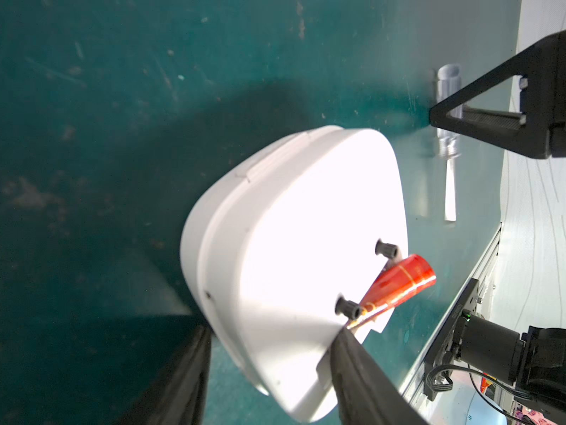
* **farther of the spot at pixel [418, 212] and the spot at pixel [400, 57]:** the spot at pixel [418, 212]
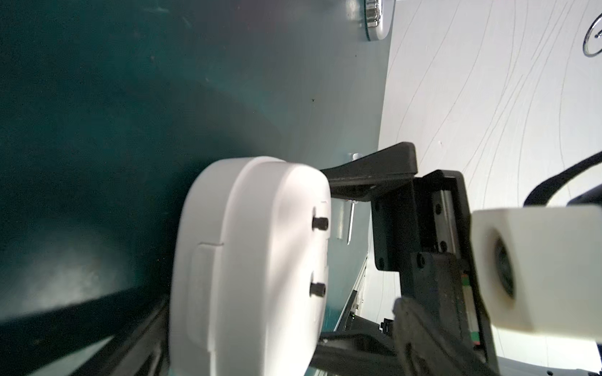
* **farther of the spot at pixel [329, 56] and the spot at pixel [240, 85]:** the spot at pixel [329, 56]
